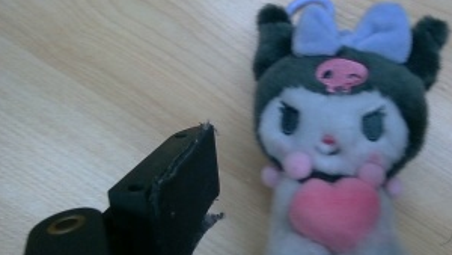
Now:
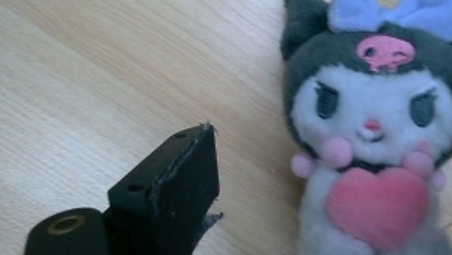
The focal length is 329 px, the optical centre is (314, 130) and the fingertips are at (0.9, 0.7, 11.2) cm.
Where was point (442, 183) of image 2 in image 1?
[399, 190]
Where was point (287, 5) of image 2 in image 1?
[259, 28]
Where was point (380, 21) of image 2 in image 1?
[338, 46]
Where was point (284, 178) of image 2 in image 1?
[258, 187]
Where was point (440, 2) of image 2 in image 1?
[392, 28]
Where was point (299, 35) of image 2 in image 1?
[268, 57]
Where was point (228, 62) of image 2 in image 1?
[206, 81]
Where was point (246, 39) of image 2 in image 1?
[222, 60]
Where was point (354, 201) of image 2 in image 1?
[312, 208]
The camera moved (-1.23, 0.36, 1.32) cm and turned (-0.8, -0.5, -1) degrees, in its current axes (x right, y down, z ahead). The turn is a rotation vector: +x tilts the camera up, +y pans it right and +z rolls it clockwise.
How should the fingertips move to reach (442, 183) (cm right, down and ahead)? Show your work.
Match in image 1: (399, 190)
Lens distortion: small
Without the rotation = (399, 190) rotated by (0.8, 0.5, 1) degrees = (401, 187)
Shift in x = 401 - 442 = -41 px
Pixels from centre = 401 - 314 = 87 px
Depth = (focal length × move right - pixels from centre × move ahead) / shift = (329 × (-1.23) - 87 × 1.32) / (-41) = (-404.67 - 114.84) / (-41) = -519.51 / (-41) = 12.7 cm
Right of the camera = (x - centre x) × depth / focal length = (442 - 314) × 12.7 / 329 = 4.9 cm
Down from the camera = (y - centre y) × depth / focal length = (183 - 130) × 12.7 / 329 = 2.0 cm
From the fingertips = (right, down, depth) - fingertips = (4.9, 2.0, 12.7) - (0.9, 0.7, 11.2) = (4.0, 1.3, 1.5) cm
Between the fingers? maybe
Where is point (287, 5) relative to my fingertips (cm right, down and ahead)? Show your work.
Match in image 1: (259, 28)
Lens distortion: small
Without the rotation = (259, 28) rotated by (0.8, 0.5, 1) degrees = (264, 22)
Shift in x = 264 - 287 = -23 px
Pixels from centre = 264 - 314 = -50 px
Depth = (focal length × move right - pixels from centre × move ahead) / shift = (329 × (-1.23) - (-50) × 1.32) / (-23) = (-404.67 - (-66)) / (-23) = -338.67 / (-23) = 14.7 cm
Right of the camera = (x - centre x) × depth / focal length = (287 - 314) × 14.7 / 329 = -1.2 cm
Down from the camera = (y - centre y) × depth / focal length = (5 - 130) × 14.7 / 329 = -5.6 cm
From the fingertips = (right, down, depth) - fingertips = (-1.2, -5.6, 14.7) - (0.9, 0.7, 11.2) = (-2.1, -6.3, 3.5) cm
Between the fingers? no
